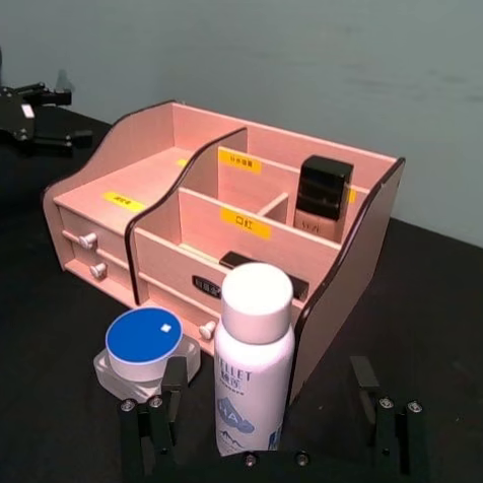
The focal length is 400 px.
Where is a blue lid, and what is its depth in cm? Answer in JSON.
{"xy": [146, 334], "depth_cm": 28.2}
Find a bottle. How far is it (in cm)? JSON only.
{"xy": [255, 335], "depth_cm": 19.4}
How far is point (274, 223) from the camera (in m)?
0.317
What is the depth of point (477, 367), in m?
0.335
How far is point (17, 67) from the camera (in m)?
0.909
